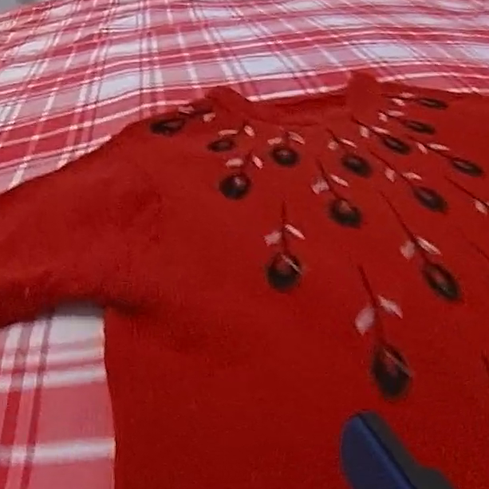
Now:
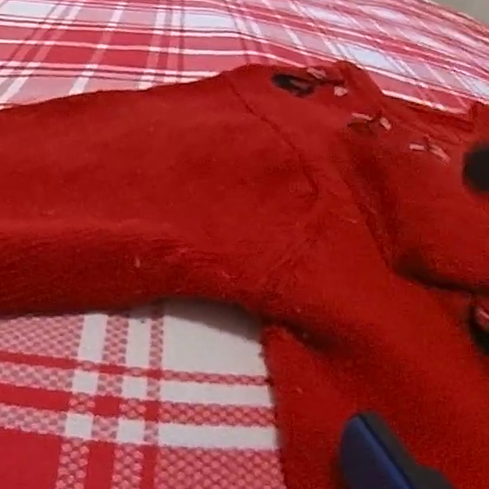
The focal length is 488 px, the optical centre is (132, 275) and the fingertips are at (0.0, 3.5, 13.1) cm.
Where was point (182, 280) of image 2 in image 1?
[55, 295]
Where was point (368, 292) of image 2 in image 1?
[179, 273]
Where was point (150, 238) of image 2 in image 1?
[38, 274]
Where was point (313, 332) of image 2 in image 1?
[129, 310]
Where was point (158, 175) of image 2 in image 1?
[56, 231]
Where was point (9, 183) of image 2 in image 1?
out of view
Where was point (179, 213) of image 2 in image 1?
[64, 252]
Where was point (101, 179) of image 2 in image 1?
[20, 243]
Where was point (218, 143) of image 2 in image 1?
[98, 196]
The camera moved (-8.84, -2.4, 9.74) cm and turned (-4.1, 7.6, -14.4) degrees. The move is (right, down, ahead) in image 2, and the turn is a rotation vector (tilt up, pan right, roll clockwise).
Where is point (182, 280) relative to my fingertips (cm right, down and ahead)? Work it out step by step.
Same point in image 1: (55, 295)
Lens distortion: small
With the camera's turn undone = (55, 295) rotated by (4.1, -7.6, 14.4) degrees = (-11, 232)
Shift in x = -11 - 182 = -193 px
Pixels from centre = -11 - 132 = -143 px
Depth = (focal length * move right - pixels from centre * move ahead) / shift = (488 * (-8.84) - (-143) * 9.74) / (-193) = (-4313.92 - (-1392.82)) / (-193) = -2921.1 / (-193) = 15.1 cm
Right of the camera = (x - centre x) * depth / focal length = (182 - 132) * 15.1 / 488 = 1.5 cm
Down from the camera = (y - centre y) * depth / focal length = (280 - 275) * 15.1 / 488 = 0.2 cm
From the fingertips = (right, down, depth) - fingertips = (1.5, 0.2, 15.1) - (0.0, 3.5, 13.1) = (1.5, -3.3, 2.0) cm
Between the fingers? no
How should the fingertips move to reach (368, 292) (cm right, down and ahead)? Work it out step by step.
Same point in image 1: (179, 273)
Lens distortion: too large to triangulate
Depth by eye ≈ 15.3 cm
Right of the camera ≈ 8.0 cm
Down from the camera ≈ 0.6 cm
From the fingertips = (right, down, depth) - fingertips = (8.0, 0.6, 15.3) - (0.0, 3.5, 13.1) = (8.0, -2.9, 2.2) cm
Between the fingers? no
